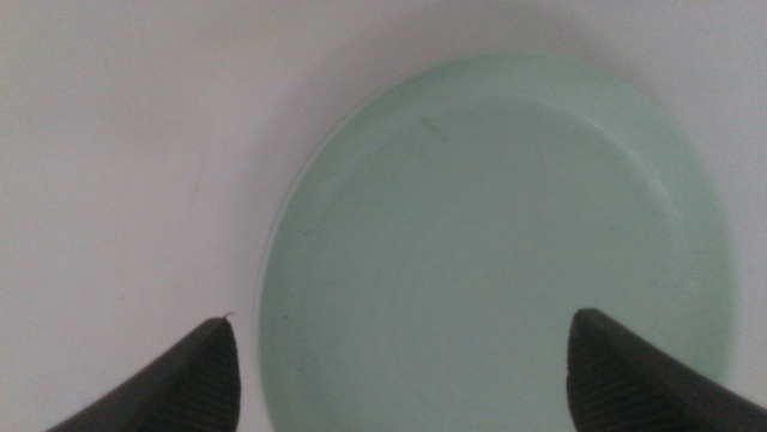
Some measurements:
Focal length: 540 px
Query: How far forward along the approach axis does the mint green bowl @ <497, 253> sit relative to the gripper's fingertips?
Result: Still 9.4cm.
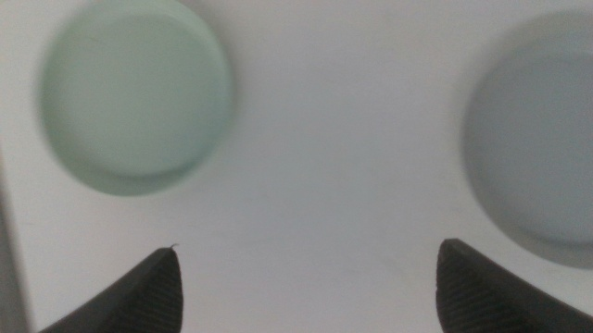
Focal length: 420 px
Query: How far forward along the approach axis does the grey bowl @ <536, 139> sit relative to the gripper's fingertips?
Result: Still 23.4cm.
